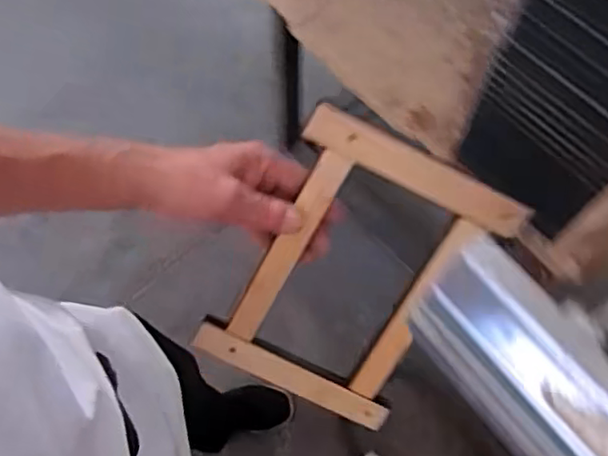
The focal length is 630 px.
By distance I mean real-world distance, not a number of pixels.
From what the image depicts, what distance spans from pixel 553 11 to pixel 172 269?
1.271 metres

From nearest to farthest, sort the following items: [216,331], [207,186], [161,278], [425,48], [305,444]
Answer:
1. [207,186]
2. [216,331]
3. [425,48]
4. [305,444]
5. [161,278]

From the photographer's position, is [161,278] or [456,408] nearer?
[456,408]

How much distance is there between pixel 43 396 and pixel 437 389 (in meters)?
1.249

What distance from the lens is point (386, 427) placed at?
4.853 feet

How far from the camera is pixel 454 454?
142.3cm

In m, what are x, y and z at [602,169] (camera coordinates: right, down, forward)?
(0.328, -0.065, 0.712)

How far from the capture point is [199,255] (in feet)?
5.529

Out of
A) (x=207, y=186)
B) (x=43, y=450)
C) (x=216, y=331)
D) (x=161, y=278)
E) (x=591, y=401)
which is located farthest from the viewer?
(x=161, y=278)

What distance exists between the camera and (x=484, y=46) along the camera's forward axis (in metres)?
1.012

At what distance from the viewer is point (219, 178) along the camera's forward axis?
470 mm

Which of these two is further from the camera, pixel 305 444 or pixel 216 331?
pixel 305 444

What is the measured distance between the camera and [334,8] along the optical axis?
41.79 inches

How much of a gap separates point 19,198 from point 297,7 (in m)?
0.696

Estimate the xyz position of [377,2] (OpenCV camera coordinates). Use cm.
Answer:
(12.4, -38.2, 107.8)

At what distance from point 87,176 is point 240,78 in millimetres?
2092

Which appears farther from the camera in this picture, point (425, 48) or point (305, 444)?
point (305, 444)

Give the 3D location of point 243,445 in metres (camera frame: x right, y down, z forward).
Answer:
(-0.137, 0.491, 1.423)

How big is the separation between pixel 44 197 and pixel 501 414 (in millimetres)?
370

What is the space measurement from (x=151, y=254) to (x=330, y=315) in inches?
19.89

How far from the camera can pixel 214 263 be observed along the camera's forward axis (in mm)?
1686

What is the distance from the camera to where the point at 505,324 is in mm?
266

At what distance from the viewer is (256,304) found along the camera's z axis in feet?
1.722
